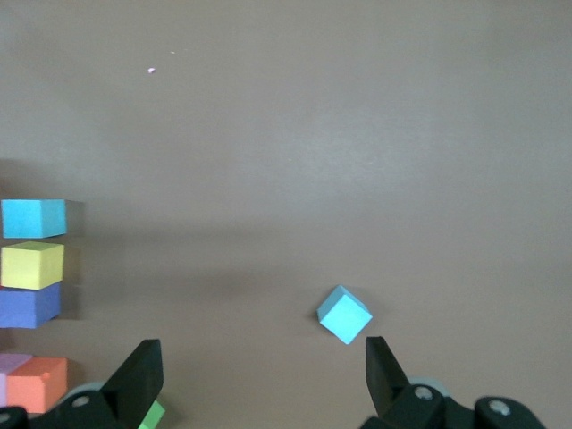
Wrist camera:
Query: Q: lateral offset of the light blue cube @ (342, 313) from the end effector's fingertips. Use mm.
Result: 101 millimetres to the right or so.
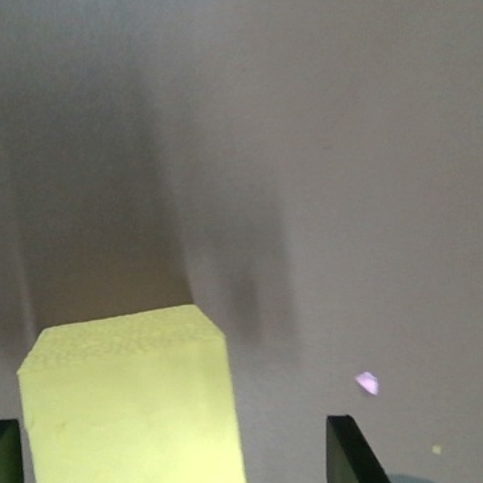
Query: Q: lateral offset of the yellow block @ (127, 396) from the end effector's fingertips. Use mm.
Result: 12 millimetres to the left or so.
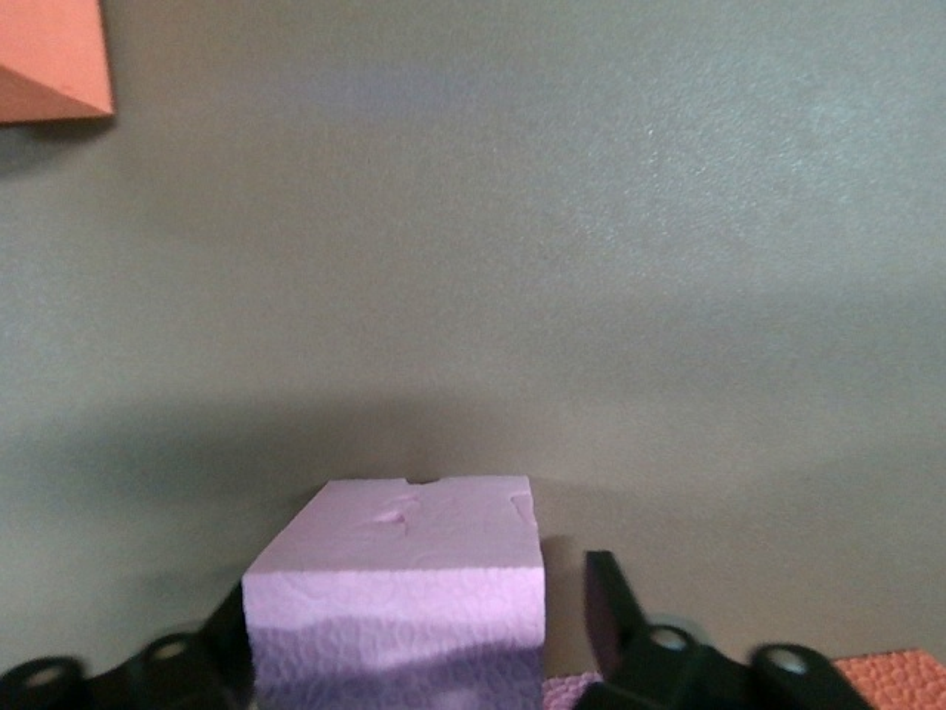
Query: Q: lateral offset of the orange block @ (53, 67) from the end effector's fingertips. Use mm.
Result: 95 millimetres to the left or so.
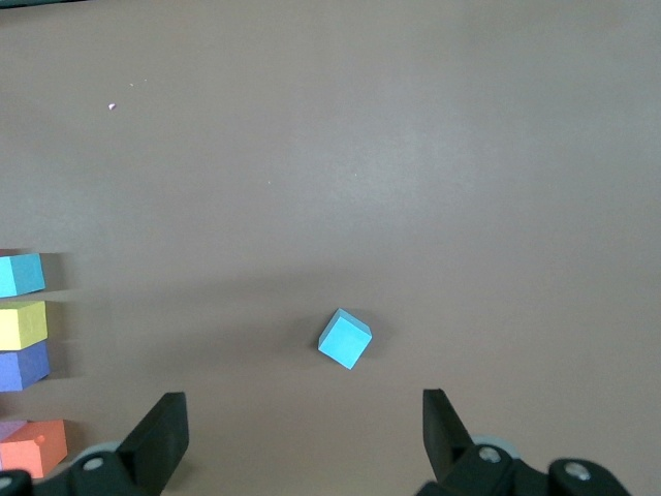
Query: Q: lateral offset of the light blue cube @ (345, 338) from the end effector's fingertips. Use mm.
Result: 33 millimetres to the right or so.
